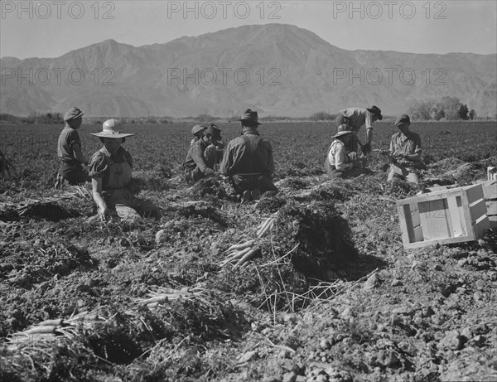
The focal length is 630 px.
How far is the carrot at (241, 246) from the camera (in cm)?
610.9
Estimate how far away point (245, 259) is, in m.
5.89
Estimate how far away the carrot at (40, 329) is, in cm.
448.0
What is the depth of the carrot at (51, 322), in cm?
454.5
